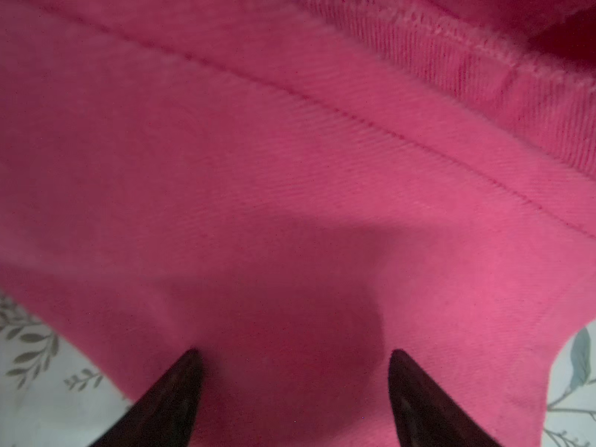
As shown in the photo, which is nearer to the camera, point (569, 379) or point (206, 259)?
point (206, 259)

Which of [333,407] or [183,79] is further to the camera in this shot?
[333,407]

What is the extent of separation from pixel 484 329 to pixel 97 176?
0.491 feet

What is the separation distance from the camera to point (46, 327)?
0.09 metres

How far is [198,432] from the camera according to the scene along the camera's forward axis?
92 millimetres

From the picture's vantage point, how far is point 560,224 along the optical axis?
0.307ft

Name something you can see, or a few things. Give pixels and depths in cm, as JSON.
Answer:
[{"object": "pink trousers", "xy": [306, 155], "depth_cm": 8.2}]

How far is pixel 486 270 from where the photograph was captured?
9.5 cm

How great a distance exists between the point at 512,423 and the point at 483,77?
0.424 ft

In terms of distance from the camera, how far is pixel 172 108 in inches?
3.06

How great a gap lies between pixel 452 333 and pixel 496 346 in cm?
2.2

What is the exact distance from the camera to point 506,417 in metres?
0.10

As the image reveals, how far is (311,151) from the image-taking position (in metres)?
0.08

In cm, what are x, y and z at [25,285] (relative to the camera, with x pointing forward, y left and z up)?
(8.5, 9.2, -2.0)

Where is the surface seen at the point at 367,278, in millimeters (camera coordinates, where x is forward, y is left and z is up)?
(92, -25, -19)

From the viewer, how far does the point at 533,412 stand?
0.11 meters

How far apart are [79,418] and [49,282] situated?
1.87 inches
